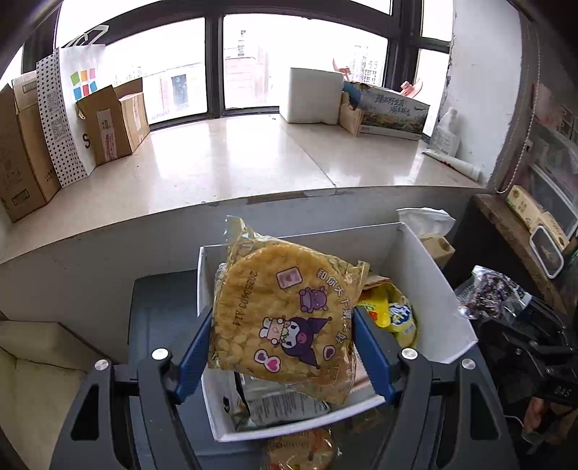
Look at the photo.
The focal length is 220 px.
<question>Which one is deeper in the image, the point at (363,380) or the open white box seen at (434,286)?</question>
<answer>the open white box seen at (434,286)</answer>
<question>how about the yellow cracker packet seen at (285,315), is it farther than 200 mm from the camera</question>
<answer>no</answer>
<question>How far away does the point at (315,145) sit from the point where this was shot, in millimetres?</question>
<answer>463 mm</answer>
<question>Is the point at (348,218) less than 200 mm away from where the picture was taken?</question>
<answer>no</answer>
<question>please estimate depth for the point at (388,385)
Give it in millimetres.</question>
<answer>63 mm</answer>
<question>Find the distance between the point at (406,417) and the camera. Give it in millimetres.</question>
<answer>45 mm</answer>
